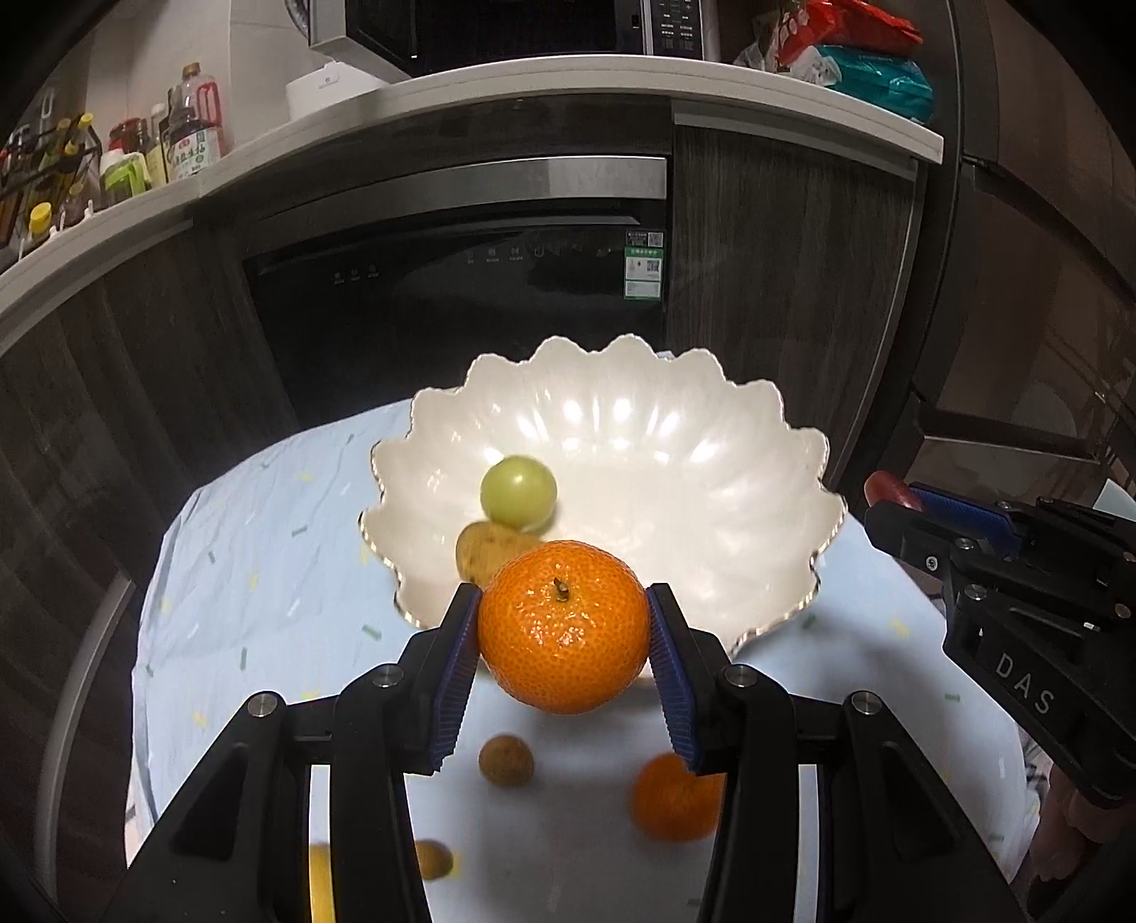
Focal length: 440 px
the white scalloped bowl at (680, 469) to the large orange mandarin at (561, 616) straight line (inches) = 9.6
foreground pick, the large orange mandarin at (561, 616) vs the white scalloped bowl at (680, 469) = large orange mandarin
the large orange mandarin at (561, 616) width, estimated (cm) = 4.2
